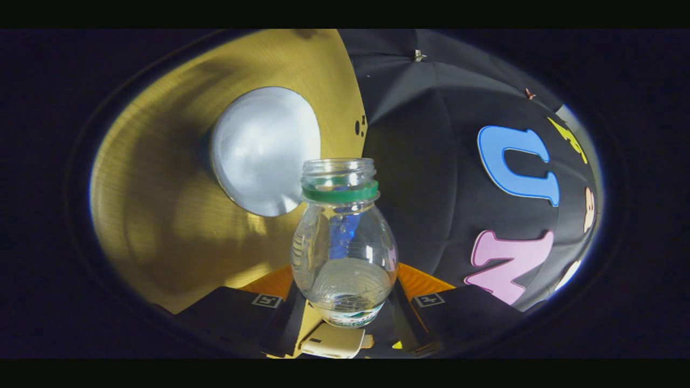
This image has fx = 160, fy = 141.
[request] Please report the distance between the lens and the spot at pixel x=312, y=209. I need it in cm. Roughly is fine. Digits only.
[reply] 9
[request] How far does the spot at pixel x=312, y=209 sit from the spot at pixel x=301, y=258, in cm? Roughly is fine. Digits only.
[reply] 3
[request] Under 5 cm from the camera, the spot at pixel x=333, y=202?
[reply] no
